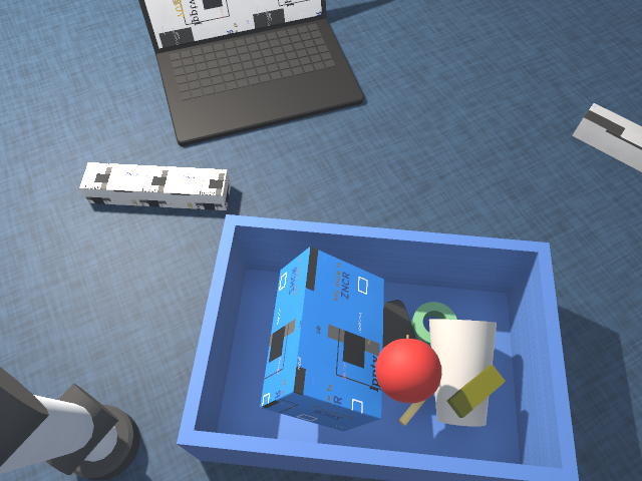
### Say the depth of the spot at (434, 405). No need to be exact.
About 65 centimeters.

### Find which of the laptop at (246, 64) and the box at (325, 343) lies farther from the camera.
The laptop.

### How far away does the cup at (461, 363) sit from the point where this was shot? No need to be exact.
About 60 centimeters.

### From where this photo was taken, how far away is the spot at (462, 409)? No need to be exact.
About 57 centimeters.

